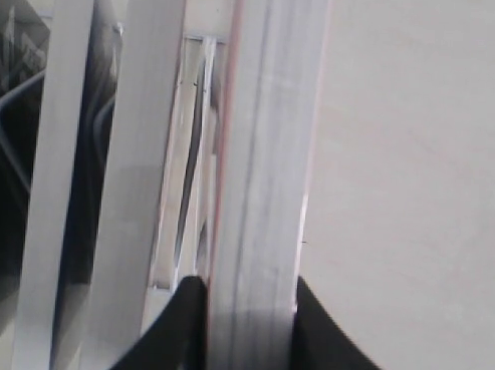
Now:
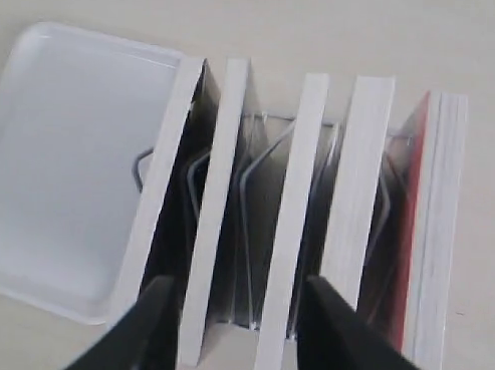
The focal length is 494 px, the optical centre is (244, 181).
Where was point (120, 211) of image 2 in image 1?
out of view
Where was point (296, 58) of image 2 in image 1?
out of view
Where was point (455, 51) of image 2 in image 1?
out of view
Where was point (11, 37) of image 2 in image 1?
out of view
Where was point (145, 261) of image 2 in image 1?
out of view
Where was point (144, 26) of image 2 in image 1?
out of view
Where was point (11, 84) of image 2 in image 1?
out of view
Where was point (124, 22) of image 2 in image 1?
out of view
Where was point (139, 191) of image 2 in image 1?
out of view
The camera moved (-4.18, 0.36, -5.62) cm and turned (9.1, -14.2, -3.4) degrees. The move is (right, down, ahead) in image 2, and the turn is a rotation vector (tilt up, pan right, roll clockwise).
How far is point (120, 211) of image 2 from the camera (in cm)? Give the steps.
Match in image 1: out of view, so can't triangulate
Depth by eye ≈ 45.1 cm
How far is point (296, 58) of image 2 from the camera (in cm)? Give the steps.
Match in image 1: out of view, so can't triangulate
Depth by eye ≈ 45.7 cm
